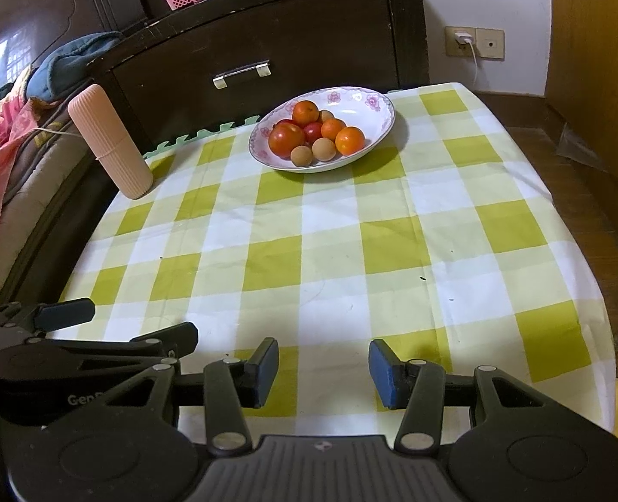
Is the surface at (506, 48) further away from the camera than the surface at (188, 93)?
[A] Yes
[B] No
[A]
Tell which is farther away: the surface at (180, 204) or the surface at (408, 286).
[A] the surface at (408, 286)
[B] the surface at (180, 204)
[B]
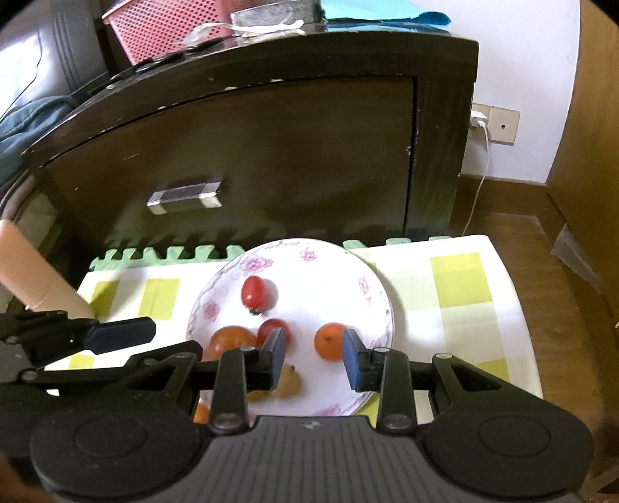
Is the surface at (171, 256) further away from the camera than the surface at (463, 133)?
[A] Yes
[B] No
[A]
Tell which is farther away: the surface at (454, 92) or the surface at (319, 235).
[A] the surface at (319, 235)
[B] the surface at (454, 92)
[A]
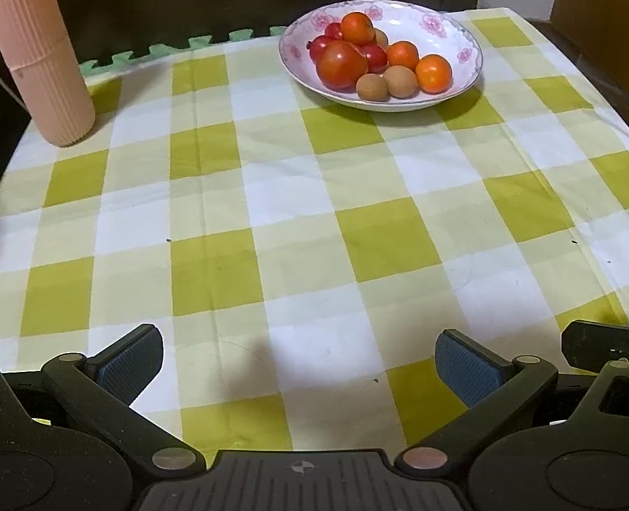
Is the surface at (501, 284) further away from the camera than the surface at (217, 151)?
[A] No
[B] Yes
[A]
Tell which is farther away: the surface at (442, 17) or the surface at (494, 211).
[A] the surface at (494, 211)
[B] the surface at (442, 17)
[B]
